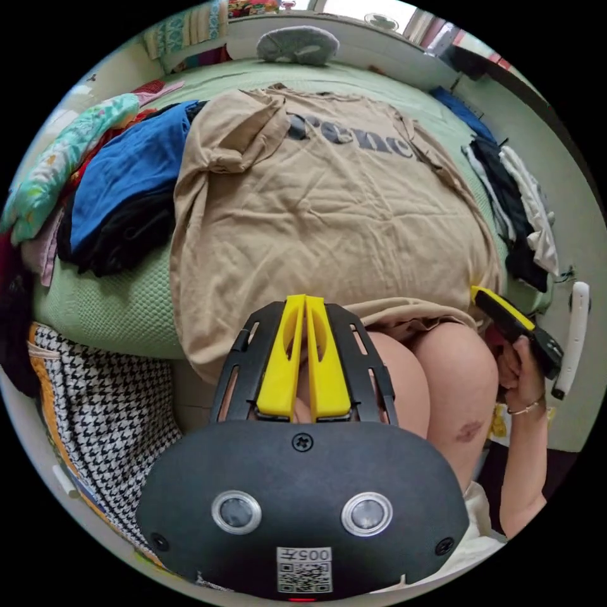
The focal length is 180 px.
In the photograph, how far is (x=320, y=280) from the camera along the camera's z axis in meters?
0.174

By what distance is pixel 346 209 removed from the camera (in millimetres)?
173

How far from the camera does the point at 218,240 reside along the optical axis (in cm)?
16.6

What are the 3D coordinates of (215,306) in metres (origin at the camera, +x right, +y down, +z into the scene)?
(-0.090, -0.001, 0.164)

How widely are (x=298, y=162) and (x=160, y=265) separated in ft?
0.657

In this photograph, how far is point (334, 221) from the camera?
17.2cm

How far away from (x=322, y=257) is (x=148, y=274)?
194mm

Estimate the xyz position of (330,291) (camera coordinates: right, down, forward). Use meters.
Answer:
(0.024, -0.016, 0.175)

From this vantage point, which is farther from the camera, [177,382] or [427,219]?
[177,382]

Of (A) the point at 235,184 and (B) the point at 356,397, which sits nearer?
(B) the point at 356,397

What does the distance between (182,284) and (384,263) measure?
0.668 feet

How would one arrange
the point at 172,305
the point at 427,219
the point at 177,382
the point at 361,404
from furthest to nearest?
1. the point at 177,382
2. the point at 427,219
3. the point at 172,305
4. the point at 361,404

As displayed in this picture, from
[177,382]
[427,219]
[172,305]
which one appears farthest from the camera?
[177,382]

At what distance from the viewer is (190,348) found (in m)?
0.144

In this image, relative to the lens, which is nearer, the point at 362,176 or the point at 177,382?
the point at 362,176

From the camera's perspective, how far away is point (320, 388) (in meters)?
0.069

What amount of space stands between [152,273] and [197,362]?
0.369 feet

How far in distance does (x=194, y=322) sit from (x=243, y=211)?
0.126m

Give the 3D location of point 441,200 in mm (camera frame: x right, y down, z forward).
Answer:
(208, -164, 194)

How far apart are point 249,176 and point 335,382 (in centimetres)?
22.3

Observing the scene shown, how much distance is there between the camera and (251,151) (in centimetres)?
15.3

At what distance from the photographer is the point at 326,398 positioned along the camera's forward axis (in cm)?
6.5

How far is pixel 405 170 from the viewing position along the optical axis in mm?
194
